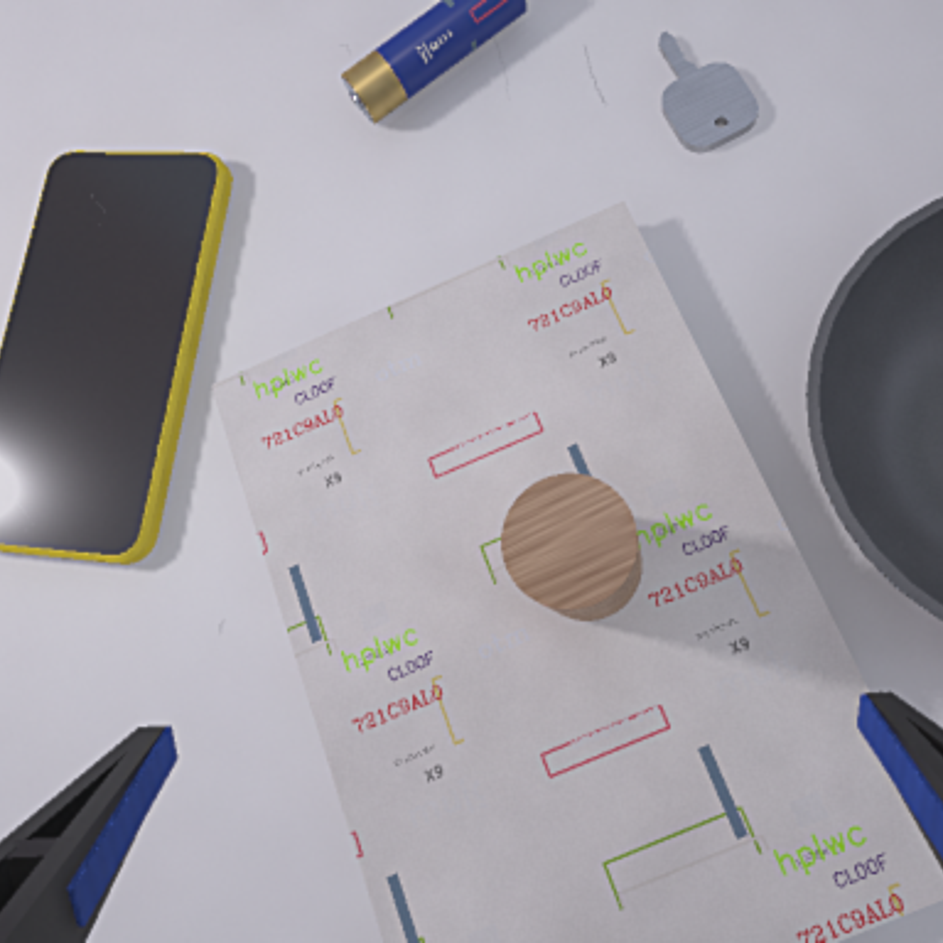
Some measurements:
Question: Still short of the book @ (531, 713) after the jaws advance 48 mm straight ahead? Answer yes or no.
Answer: yes

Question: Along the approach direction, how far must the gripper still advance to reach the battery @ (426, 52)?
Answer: 205 mm

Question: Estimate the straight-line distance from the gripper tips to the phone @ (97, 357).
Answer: 223 mm

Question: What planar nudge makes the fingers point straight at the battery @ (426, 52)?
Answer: left by 26 mm; up by 111 mm

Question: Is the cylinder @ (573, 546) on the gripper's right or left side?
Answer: right

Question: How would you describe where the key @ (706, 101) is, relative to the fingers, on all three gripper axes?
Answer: right by 64 mm; up by 96 mm; forward by 190 mm

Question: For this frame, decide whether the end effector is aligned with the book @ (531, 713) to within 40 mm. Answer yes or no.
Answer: no

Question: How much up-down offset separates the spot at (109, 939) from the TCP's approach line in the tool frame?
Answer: down by 132 mm

